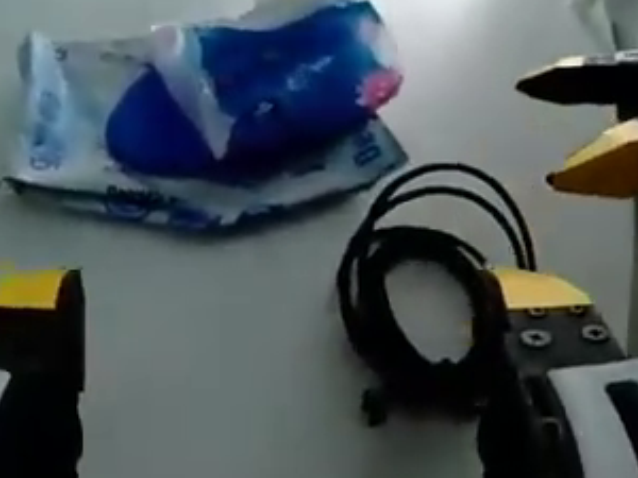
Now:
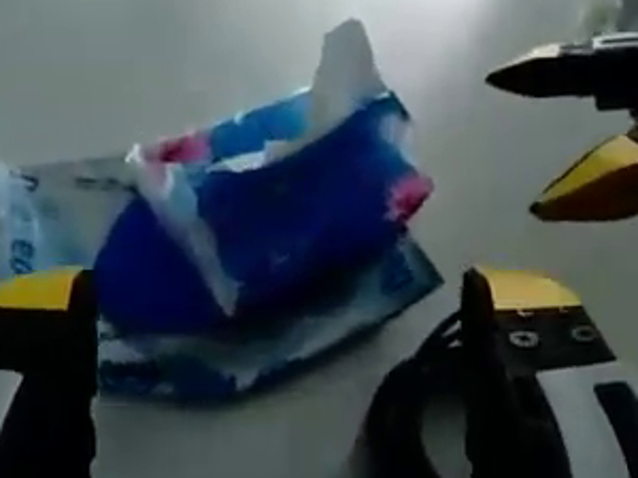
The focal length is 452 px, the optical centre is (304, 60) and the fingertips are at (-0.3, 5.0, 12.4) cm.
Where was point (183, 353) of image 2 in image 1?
[177, 191]
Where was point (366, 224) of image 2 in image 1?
[340, 105]
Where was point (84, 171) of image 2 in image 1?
[106, 47]
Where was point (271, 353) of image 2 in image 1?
[254, 196]
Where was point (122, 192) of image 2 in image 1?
[138, 66]
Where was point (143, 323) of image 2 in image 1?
[145, 164]
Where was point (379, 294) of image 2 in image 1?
[351, 164]
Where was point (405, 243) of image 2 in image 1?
[375, 126]
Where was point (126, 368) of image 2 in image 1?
[127, 195]
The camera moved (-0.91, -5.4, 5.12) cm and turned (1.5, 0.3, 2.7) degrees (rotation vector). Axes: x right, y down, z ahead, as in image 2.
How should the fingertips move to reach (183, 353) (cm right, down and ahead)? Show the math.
Match in image 1: (177, 191)
Lens distortion: too large to triangulate
Estimated depth ≈ 16.1 cm
Right of the camera ≈ -5.2 cm
Down from the camera ≈ 12.8 cm
From the fingertips = (right, down, depth) − fingertips = (-5.2, 12.8, 16.1) − (-0.3, 5.0, 12.4) = (-4.9, 7.8, 3.7) cm
Between the fingers? no
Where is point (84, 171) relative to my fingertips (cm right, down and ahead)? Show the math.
Match in image 1: (106, 47)
Lens distortion: too large to triangulate
Estimated depth ≈ 21.9 cm
Right of the camera ≈ -12.0 cm
Down from the camera ≈ 6.0 cm
From the fingertips = (right, down, depth) − fingertips = (-12.0, 6.0, 21.9) − (-0.3, 5.0, 12.4) = (-11.7, 1.0, 9.5) cm
Between the fingers? no
